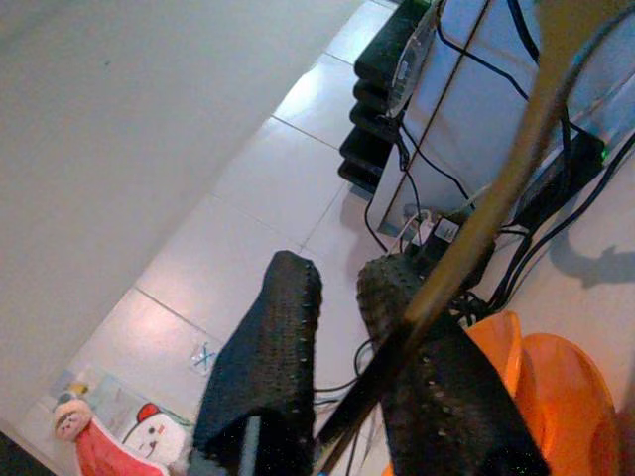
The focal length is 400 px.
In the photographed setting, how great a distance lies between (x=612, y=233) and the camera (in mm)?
341

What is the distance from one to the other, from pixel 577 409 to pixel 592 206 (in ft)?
0.774

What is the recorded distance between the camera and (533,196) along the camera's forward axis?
1.628 feet

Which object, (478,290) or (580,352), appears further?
(478,290)

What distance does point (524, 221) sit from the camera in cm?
52.4

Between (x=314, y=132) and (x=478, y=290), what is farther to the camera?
(x=314, y=132)

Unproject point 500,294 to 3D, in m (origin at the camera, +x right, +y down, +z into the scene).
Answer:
(0.229, 0.074, 0.498)

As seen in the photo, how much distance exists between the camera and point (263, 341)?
6.5 centimetres

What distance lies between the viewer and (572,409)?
253 mm

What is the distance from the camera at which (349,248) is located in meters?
0.904

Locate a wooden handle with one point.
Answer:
(497,199)

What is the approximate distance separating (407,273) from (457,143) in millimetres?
518

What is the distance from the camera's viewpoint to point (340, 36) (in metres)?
1.125

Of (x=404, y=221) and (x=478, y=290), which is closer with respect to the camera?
(x=478, y=290)

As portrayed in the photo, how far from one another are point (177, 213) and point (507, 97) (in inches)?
29.13

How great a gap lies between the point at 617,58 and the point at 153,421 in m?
0.901

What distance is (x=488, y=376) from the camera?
6.3 centimetres

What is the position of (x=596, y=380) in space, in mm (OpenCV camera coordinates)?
(170, 89, 242)
